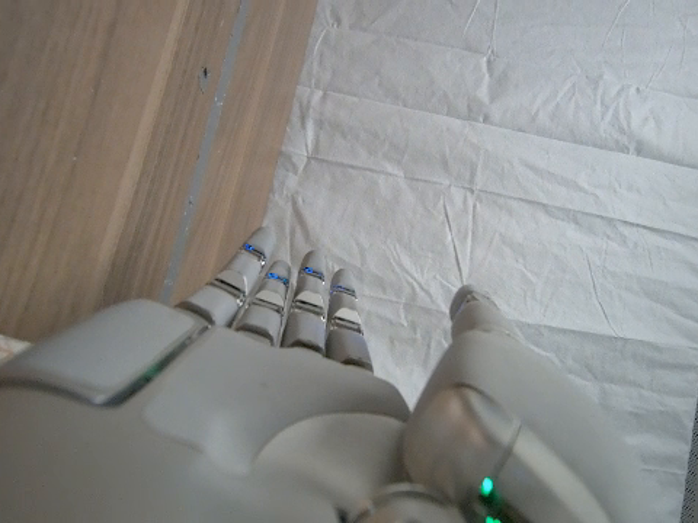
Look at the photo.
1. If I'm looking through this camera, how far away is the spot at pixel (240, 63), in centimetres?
The depth is 30.2 centimetres.
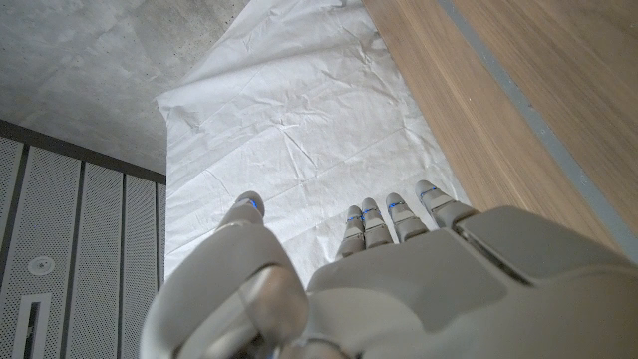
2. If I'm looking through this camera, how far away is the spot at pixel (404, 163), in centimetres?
The depth is 51.7 centimetres.
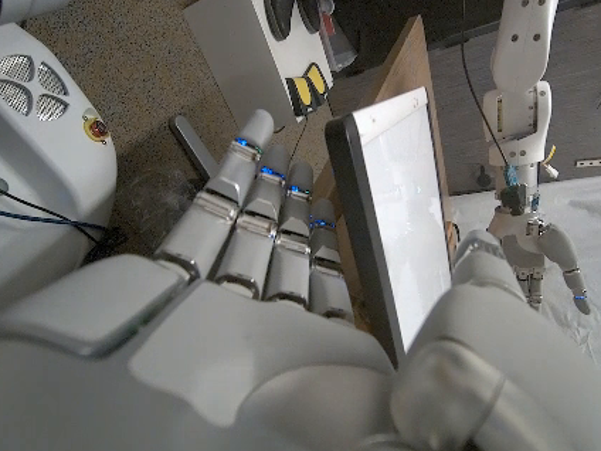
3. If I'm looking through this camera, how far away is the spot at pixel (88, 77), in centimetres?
The depth is 97.3 centimetres.
